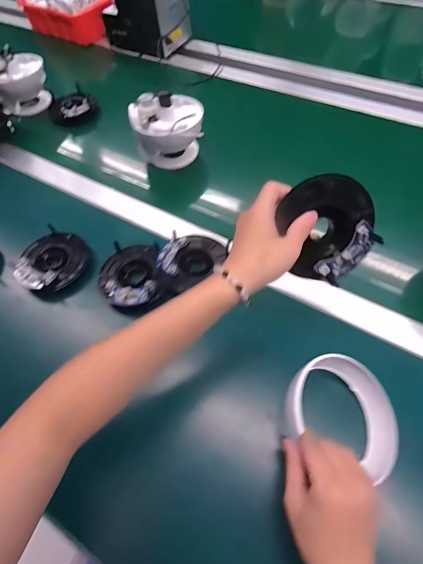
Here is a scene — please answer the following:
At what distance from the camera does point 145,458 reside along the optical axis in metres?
0.509

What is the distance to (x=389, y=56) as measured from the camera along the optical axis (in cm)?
106.1

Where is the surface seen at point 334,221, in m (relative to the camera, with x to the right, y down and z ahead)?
(0.120, -0.058, 0.325)

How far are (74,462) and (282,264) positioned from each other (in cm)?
41.1

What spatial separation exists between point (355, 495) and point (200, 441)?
0.320m

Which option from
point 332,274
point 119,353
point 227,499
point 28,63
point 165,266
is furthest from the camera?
point 28,63

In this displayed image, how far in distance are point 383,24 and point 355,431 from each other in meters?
1.266

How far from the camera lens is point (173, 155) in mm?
620

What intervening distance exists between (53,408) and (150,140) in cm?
47.5

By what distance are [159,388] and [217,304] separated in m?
0.287

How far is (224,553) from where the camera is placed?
478 mm

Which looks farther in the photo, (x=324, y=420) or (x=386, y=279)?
(x=386, y=279)

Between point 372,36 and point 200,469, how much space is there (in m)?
1.340

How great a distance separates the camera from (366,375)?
346 mm

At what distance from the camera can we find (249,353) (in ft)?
1.769

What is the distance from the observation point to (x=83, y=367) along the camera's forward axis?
0.282m

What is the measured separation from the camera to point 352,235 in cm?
32.6

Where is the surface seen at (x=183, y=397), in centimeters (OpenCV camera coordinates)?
(-4.5, 18.2, 52.8)

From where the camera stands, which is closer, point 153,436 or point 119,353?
point 119,353

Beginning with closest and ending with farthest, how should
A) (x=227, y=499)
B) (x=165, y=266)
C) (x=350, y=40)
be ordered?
(x=165, y=266) → (x=227, y=499) → (x=350, y=40)

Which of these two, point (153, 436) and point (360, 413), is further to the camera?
point (153, 436)

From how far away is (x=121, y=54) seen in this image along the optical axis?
0.847 m

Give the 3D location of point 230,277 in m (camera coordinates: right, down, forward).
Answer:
(0.016, -0.004, 0.286)
